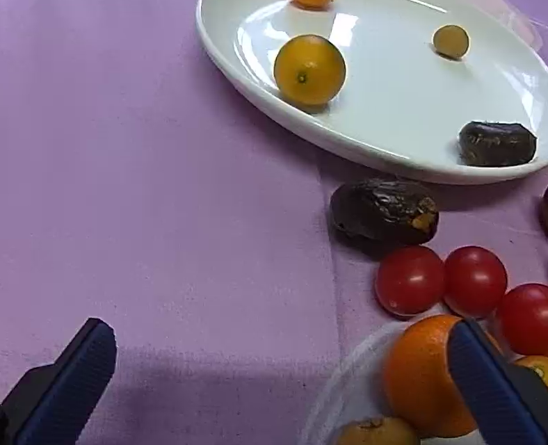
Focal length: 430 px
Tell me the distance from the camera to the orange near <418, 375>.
around 13 centimeters

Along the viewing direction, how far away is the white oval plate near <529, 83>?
around 27 centimeters

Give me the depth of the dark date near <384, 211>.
around 16 centimeters

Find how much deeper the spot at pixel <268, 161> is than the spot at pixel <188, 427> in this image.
around 7 centimeters

